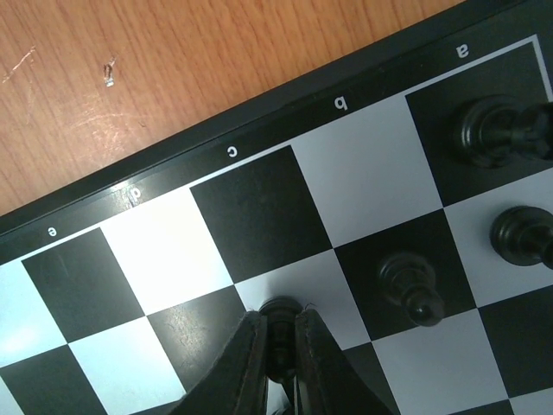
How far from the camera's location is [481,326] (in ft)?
0.317

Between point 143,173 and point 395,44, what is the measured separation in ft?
0.251

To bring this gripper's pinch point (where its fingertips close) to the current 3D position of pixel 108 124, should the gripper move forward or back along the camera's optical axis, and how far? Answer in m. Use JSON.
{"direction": "forward", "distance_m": 0.018}

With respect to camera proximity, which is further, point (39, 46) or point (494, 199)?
point (39, 46)

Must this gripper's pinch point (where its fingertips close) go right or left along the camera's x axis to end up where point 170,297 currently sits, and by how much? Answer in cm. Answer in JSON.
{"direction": "left", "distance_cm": 3.4}

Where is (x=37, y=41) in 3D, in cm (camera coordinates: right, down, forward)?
(-7.9, -5.4, 11.0)

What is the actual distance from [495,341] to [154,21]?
0.461ft

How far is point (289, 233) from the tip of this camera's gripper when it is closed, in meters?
0.027

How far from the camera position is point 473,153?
8.2 centimetres

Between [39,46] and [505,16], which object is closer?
[505,16]

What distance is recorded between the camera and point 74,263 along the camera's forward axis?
0.348ft

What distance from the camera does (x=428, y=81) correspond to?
0.085 m

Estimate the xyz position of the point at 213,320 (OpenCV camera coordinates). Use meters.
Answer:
(-0.020, 0.035, 0.105)

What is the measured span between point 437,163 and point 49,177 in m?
0.127

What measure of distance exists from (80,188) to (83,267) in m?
0.025

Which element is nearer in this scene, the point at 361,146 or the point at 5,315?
the point at 361,146

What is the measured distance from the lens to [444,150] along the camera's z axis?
3.45 inches

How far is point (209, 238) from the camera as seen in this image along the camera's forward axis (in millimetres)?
99

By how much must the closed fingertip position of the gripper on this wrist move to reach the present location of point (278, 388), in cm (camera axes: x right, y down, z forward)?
(-0.1, 2.4, 1.2)

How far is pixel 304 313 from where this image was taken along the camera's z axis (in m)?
0.087

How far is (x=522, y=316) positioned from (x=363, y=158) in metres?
0.064

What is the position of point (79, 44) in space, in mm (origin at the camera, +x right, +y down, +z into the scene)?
(-64, -53, 109)

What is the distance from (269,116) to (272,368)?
0.064 meters

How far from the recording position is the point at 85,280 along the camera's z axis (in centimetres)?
10.7

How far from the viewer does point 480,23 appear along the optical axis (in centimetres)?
8.1
